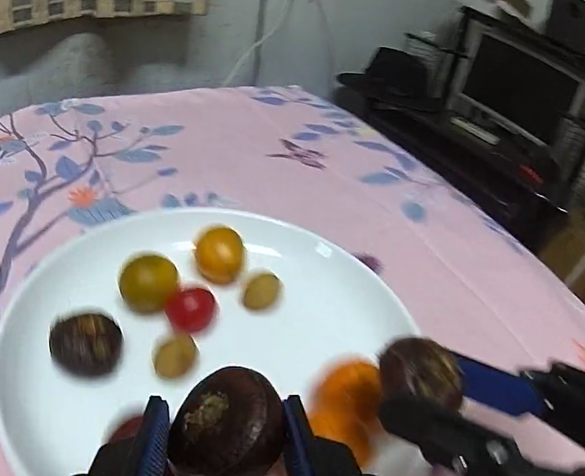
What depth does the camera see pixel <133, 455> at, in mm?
Estimated at 81 mm.
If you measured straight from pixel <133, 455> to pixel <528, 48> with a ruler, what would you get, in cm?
Somewhere around 157.3 cm.
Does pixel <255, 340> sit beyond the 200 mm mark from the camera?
Yes.
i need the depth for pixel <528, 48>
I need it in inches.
Depth: 45.9 in.
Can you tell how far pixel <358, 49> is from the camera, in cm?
Around 131.0 cm.
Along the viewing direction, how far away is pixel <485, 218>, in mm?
Roughly 476 mm.
